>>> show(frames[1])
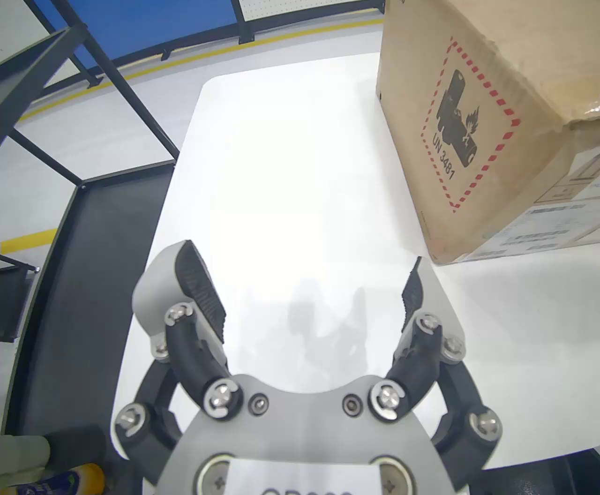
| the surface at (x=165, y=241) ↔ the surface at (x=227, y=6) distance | 221.2 centimeters |
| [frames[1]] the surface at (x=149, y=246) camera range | 54.9 centimeters |
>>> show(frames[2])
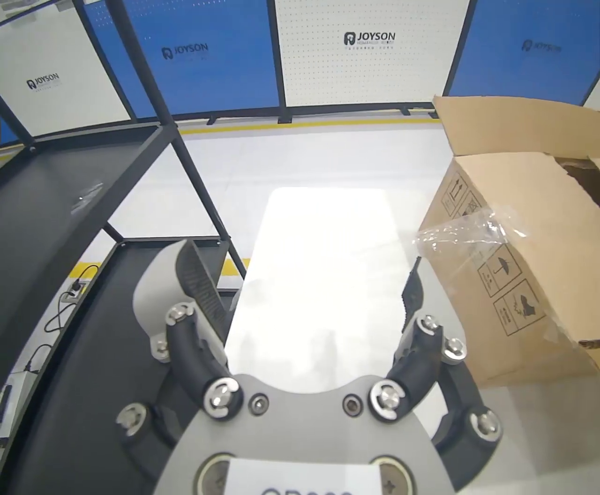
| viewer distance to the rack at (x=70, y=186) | 32.2 centimeters |
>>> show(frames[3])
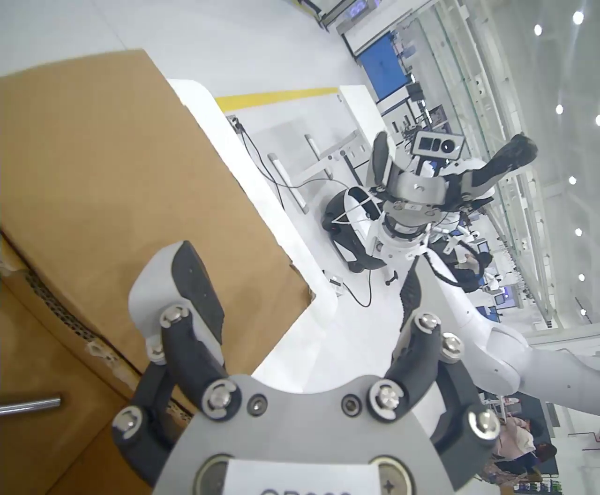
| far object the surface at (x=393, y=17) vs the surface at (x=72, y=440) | the surface at (x=393, y=17) |
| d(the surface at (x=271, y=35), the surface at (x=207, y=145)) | 303.1 centimeters |
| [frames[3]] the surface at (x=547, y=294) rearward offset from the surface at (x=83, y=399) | 445.4 centimeters |
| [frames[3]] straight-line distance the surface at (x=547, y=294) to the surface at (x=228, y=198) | 720.5 centimeters |
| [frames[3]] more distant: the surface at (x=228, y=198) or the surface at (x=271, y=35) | the surface at (x=271, y=35) |
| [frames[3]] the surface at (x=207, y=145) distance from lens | 15.8 centimeters |
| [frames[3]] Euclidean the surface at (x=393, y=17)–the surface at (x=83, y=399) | 736.8 centimeters |
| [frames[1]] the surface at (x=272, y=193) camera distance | 29.4 centimeters |
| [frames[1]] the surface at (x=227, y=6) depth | 152.9 centimeters |
